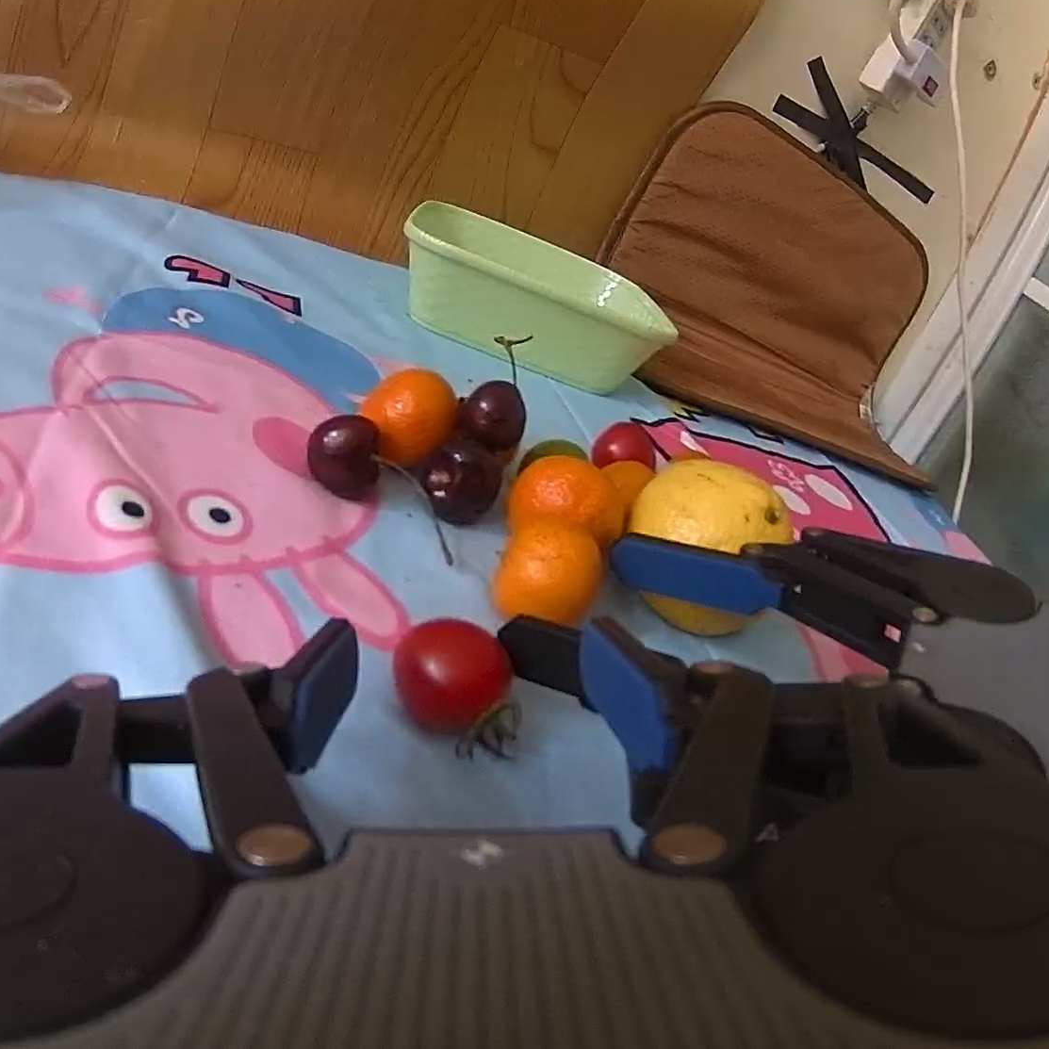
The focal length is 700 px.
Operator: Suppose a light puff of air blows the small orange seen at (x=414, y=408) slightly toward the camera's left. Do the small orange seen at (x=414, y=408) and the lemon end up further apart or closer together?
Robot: further apart
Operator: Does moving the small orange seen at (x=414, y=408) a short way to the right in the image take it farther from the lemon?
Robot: no
